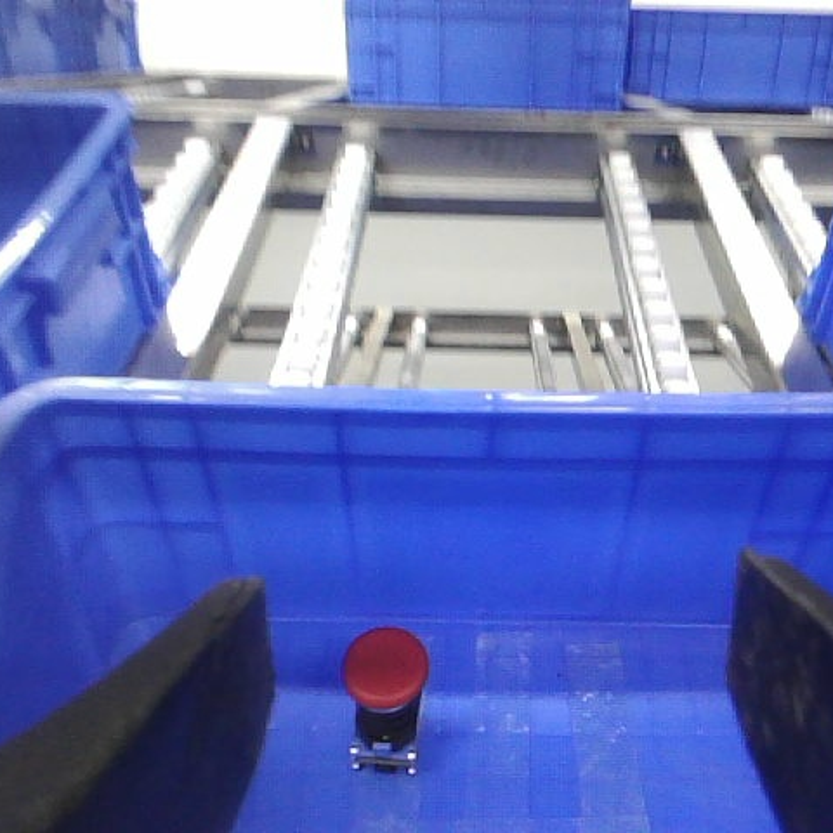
The lateral and vertical move bringing the gripper in line with the red button is 47 millimetres to the left and 173 millimetres down.
Relative to the camera, the red button sits at a depth of 377 millimetres.
